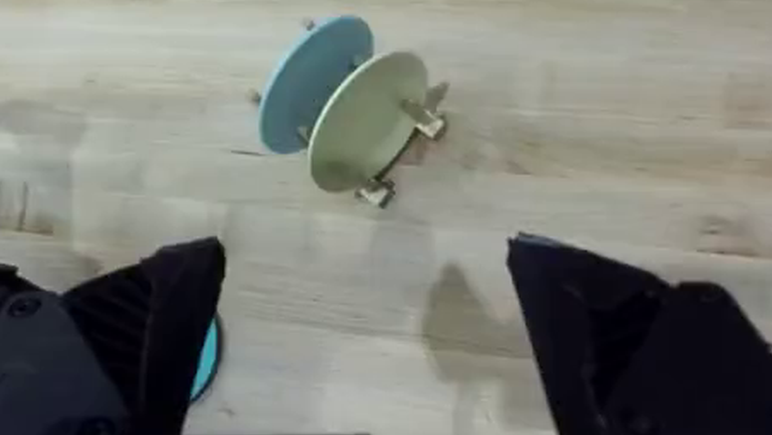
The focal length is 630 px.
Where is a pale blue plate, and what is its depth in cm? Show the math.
Position in the image: (312, 76)
Endpoints: (262, 142), (355, 17)
Span in the image = sqrt((355 - 262)^2 + (142 - 17)^2) = 156 px
Real span: about 10.6 cm
Depth = focal length * real span / span in the image = 630 * 10.6 / 156 = 42.8 cm
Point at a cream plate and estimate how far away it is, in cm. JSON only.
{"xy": [367, 120], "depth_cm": 43.9}
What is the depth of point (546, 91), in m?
0.481
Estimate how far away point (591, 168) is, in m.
0.464
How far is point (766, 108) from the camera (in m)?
0.443
